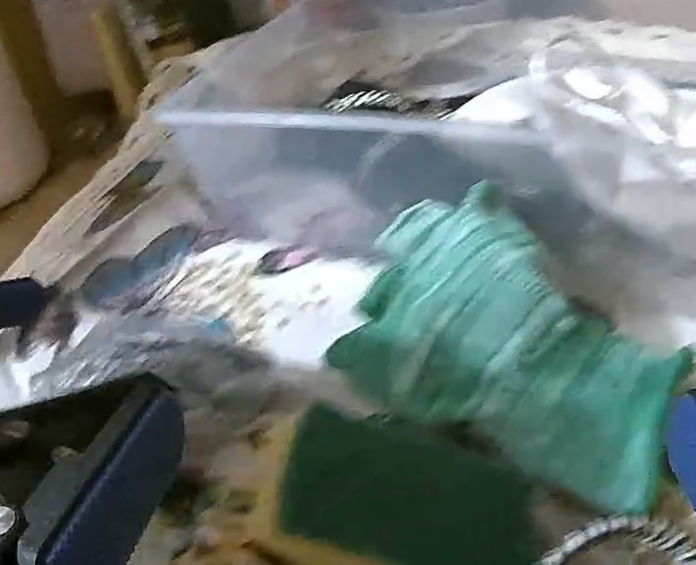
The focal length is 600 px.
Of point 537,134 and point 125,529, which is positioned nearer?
point 125,529

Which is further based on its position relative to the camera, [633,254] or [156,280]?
[156,280]

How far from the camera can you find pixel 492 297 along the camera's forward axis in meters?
0.166

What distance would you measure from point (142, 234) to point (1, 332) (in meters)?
0.090

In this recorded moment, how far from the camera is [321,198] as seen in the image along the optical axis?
0.771ft

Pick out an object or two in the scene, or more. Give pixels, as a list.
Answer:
- clear plastic bin (489,131)

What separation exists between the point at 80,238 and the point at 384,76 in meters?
0.213

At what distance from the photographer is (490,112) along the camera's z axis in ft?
0.620

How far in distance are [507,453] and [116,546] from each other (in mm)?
113

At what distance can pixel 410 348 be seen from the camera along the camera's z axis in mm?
177

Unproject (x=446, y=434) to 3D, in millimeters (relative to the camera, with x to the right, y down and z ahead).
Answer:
(29, 46, 177)

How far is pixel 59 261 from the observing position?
297 millimetres

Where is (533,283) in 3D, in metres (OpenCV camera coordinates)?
(0.051, 0.001, 0.162)

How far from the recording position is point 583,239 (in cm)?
19.0

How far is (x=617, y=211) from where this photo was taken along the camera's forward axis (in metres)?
0.173

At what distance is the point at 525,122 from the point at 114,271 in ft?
0.681

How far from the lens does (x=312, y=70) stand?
35.1 centimetres

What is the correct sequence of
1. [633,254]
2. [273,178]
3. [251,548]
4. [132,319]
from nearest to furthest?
[251,548] < [633,254] < [273,178] < [132,319]
